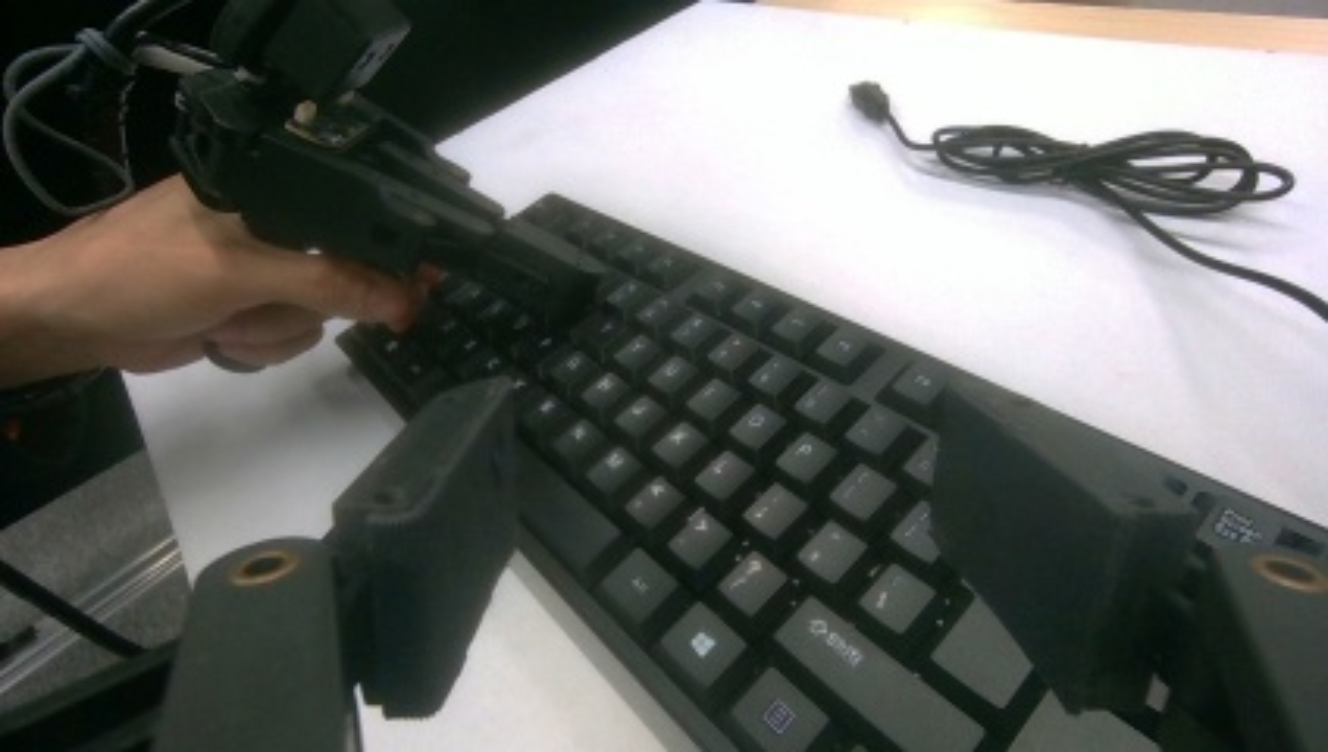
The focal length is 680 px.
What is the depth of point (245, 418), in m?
0.30
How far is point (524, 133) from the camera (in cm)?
45.8
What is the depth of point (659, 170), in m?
0.38
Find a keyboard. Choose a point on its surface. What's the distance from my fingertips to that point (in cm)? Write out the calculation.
Where the fingertips would meet: pixel (716, 416), depth ≈ 11.2 cm
Keyboard: pixel (725, 415), depth ≈ 21.1 cm
Ahead = object depth - fingertip depth = 21.1 - 11.2 = 9.9 cm
Right of the fingertips ≈ 1.0 cm
Down from the fingertips ≈ 0.6 cm
Straight-line distance = sqrt(ahead^2 + right^2 + down^2) = sqrt(9.9^2 + 1.0^2 + 0.6^2) = 10.0 cm
